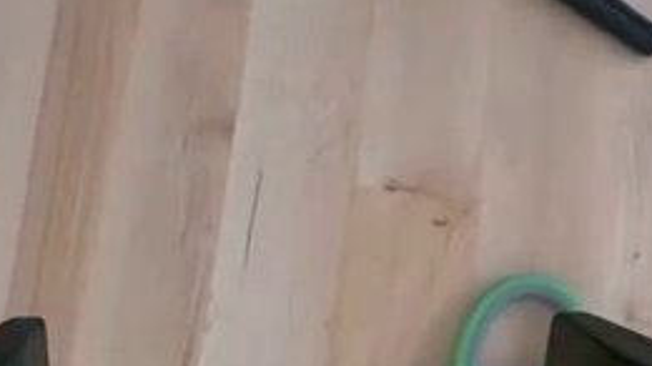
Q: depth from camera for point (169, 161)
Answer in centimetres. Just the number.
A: 29
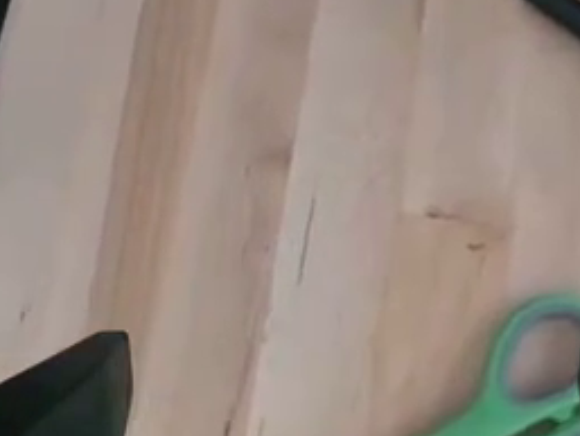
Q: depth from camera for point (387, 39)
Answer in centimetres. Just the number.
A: 31
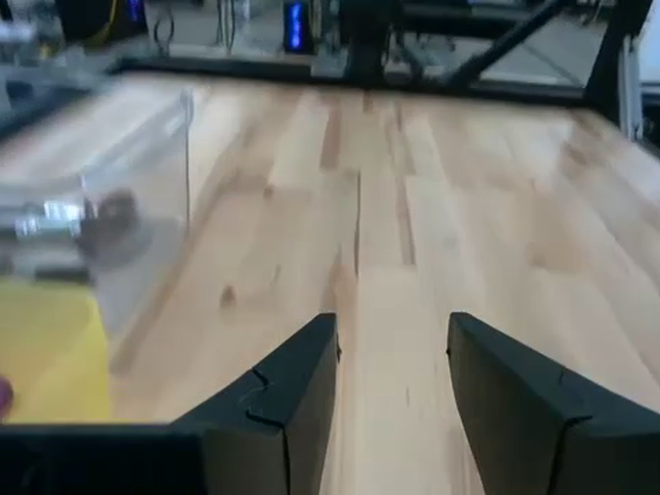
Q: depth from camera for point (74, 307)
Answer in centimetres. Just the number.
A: 19
